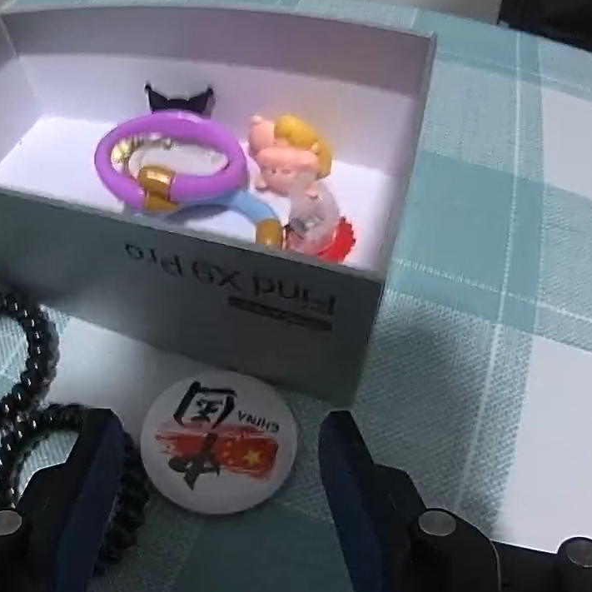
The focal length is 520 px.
Find the true width of the round white badge. -> 4.1 cm
Guess how far the round white badge is from the lens. -> 13.1 cm
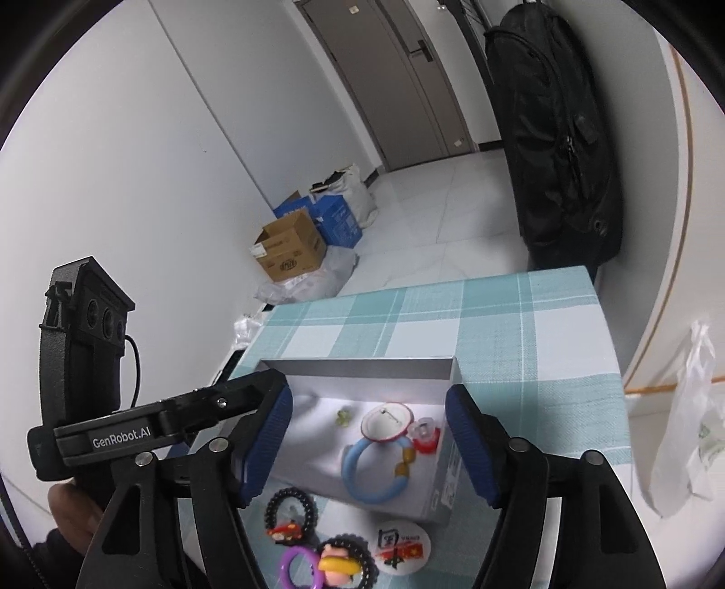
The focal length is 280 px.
Find the true width of the box at (288,248). -> 29.9 cm
Guess how far the round white badge at (389,420) is from the lens. -> 21.1 cm
